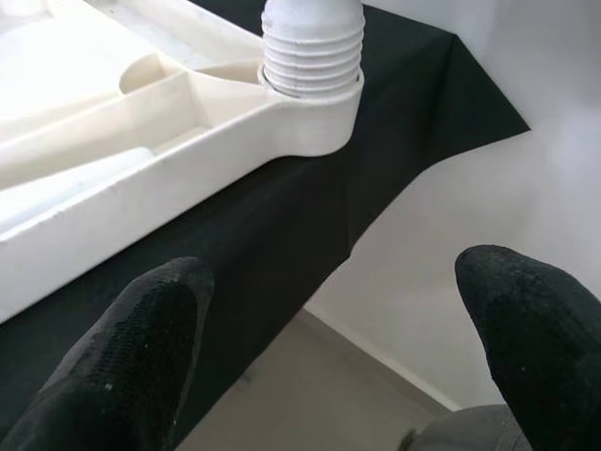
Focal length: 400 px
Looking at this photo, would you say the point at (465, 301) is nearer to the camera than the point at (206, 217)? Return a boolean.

true

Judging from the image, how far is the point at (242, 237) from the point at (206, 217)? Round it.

0.02 meters

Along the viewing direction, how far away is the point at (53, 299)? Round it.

0.16 meters

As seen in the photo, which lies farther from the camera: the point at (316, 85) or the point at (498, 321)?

the point at (316, 85)

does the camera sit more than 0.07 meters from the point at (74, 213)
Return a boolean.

true

